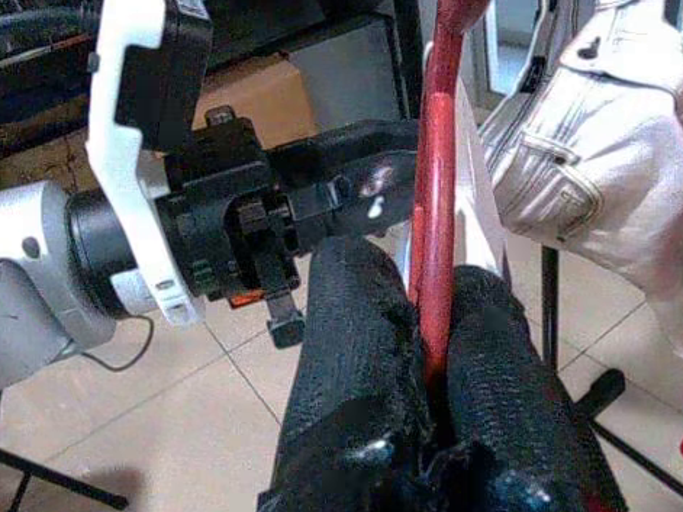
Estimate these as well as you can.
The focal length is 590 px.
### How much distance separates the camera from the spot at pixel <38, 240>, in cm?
It's about 18.1cm away.

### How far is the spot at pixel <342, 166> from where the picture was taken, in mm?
It's 194mm away.

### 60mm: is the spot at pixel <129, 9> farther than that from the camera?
Yes

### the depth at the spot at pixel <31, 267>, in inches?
Around 7.2in.

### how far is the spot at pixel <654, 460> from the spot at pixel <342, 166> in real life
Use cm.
About 96.3cm apart.

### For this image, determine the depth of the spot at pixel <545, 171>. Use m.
The spot at pixel <545, 171> sits about 0.518m away.

